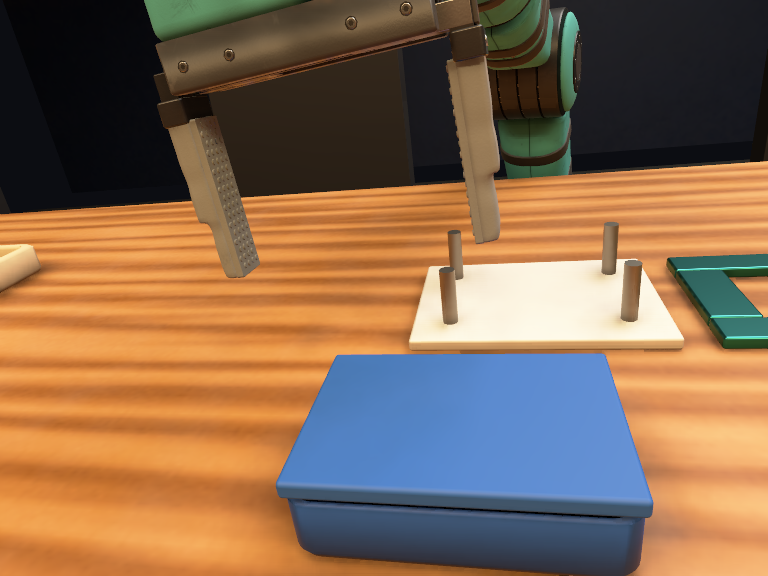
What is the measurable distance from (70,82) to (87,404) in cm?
661.9

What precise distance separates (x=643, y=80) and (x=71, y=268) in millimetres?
5268

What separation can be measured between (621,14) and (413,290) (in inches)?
203.48

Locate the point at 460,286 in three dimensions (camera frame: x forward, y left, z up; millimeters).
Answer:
(411, -57, 1)

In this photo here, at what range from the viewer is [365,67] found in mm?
1111

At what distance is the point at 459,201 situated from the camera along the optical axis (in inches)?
25.02

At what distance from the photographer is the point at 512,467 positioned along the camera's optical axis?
0.645 feet

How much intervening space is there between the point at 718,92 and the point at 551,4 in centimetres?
162.3

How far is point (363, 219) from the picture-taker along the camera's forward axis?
24.27 inches

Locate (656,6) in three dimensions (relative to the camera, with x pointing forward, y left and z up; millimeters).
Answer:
(4562, -2247, 2321)

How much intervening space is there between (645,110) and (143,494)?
5.506 m

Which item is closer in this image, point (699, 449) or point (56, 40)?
point (699, 449)

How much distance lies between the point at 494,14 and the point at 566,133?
277 mm

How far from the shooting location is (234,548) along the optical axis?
22.8 cm

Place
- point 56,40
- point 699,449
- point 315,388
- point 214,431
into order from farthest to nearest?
point 56,40 > point 315,388 > point 214,431 > point 699,449

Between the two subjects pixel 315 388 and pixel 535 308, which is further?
pixel 535 308

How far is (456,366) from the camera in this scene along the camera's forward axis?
10.19 inches

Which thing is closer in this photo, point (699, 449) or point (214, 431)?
point (699, 449)

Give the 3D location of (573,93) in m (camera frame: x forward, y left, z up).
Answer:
(0.651, -0.223, 0.229)

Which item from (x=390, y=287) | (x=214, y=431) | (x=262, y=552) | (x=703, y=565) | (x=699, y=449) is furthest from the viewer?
(x=390, y=287)

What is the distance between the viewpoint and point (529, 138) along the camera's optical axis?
72.0 cm

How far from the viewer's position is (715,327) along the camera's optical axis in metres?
0.324

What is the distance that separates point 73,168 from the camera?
619.6 centimetres
